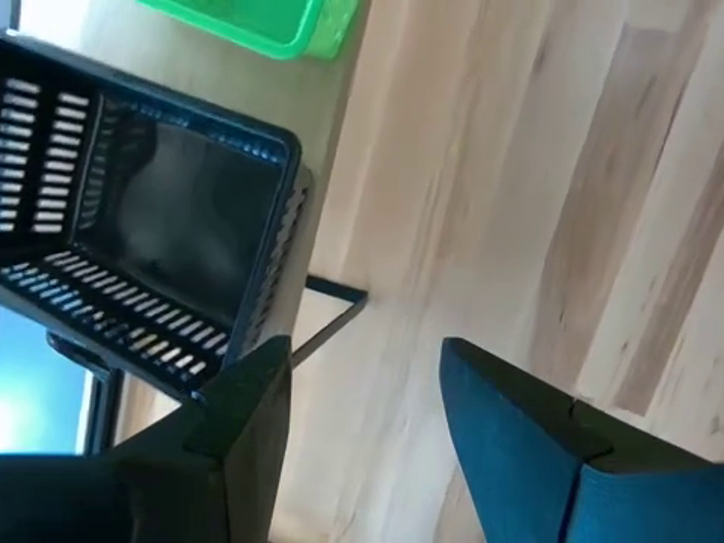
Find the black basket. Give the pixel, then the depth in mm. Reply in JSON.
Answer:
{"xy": [131, 240], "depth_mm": 253}

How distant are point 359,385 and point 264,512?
307 mm

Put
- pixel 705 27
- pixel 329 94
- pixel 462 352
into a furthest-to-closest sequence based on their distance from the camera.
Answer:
pixel 705 27
pixel 329 94
pixel 462 352

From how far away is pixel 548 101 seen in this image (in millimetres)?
320

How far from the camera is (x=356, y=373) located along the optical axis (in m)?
0.380

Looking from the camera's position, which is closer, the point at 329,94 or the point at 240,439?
the point at 240,439

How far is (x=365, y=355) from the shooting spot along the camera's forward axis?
377 millimetres

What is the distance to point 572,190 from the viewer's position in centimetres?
32.2

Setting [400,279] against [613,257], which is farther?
[400,279]

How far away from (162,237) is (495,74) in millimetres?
235

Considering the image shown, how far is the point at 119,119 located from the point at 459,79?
0.710 ft

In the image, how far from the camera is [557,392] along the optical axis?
0.079m

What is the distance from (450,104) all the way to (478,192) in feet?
0.206

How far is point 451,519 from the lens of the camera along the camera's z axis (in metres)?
0.372

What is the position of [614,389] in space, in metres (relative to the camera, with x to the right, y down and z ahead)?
(0.165, 0.078, 0.328)

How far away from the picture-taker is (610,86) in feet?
1.015

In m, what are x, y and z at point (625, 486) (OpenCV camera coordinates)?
(0.028, 0.023, 0.053)

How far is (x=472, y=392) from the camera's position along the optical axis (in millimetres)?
89
